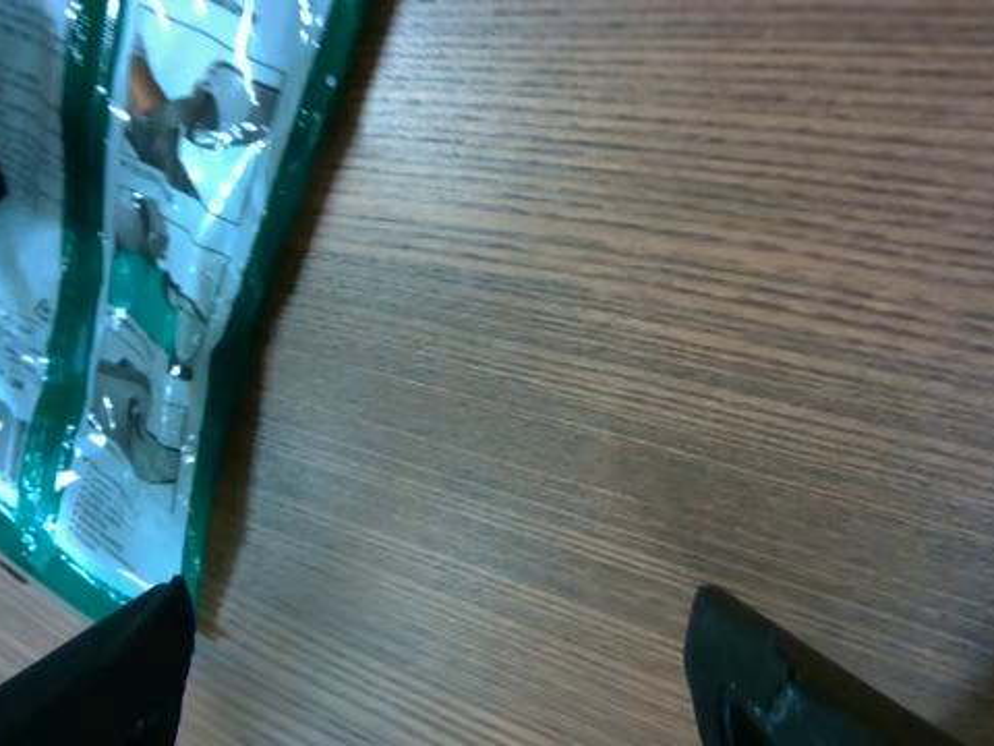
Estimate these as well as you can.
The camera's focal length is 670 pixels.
fingertip plane to the green packet at (152,102):
121 millimetres
the green packet at (152,102) left/right from fingers:
left 78 millimetres
